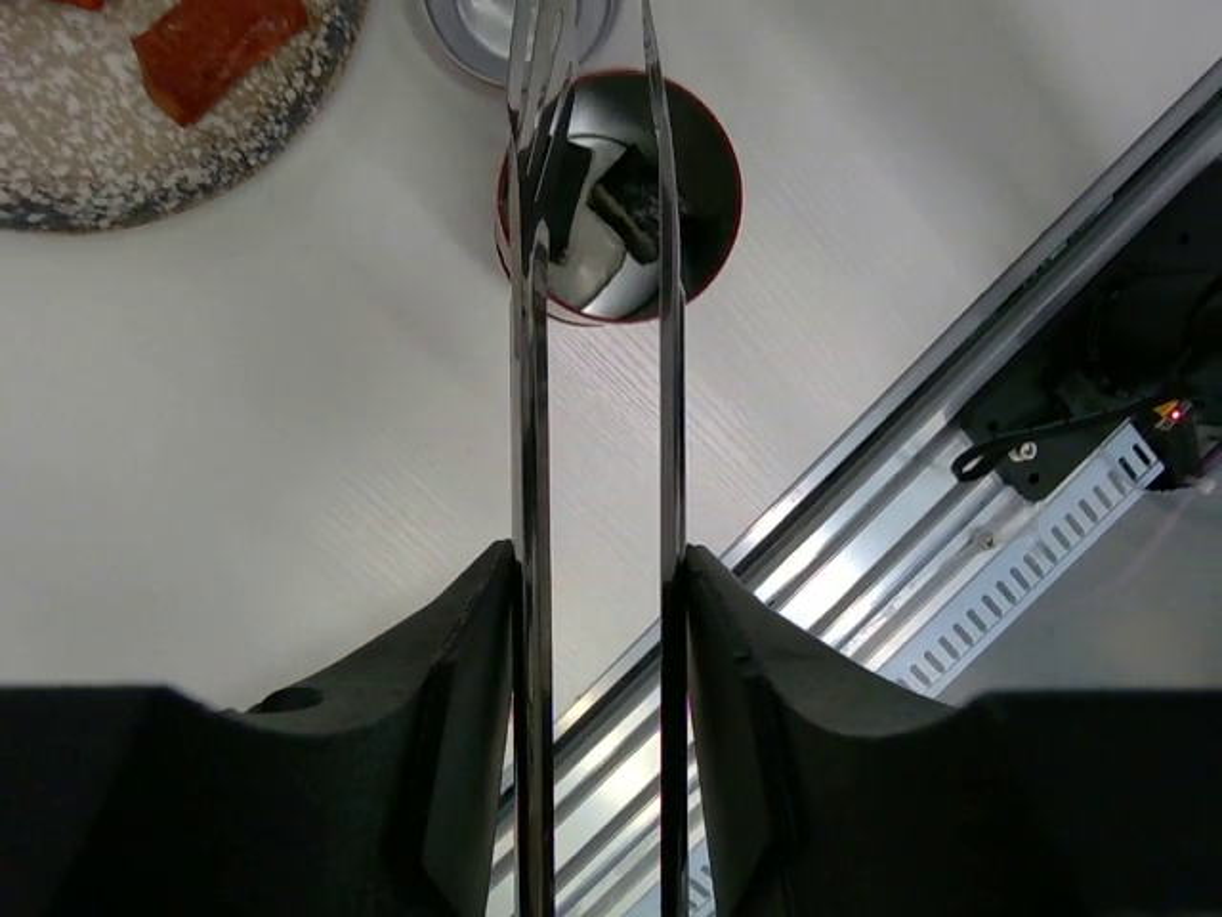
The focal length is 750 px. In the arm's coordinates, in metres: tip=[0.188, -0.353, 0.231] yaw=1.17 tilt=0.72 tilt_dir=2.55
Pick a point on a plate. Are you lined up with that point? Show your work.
Plate: pixel (96, 161)
Where the gripper would land if lowered straight down: (562, 488)
Gap right in the picture ≈ -0.180 m
Gap up in the picture ≈ 0.116 m
Picture right, in the arm's axes = (cos(yaw), sin(yaw)) = (cos(1.17), sin(1.17)) = (0.390, 0.921)
Picture up, in the arm's axes = (-sin(yaw), cos(yaw)) = (-0.921, 0.390)
Move = gap right × picture right + gap up × picture up = -0.180 × (0.390, 0.921) + 0.116 × (-0.921, 0.390) = (-0.177, -0.121) m
Goal = tip + move = (0.188, -0.353) + (-0.177, -0.121) = (0.011, -0.474) m
Length of the move = √((-0.177)² + (-0.121)²) = 0.214 m
Lined up (within 0.02 m)? 0.214 ≥ 0.02, so no
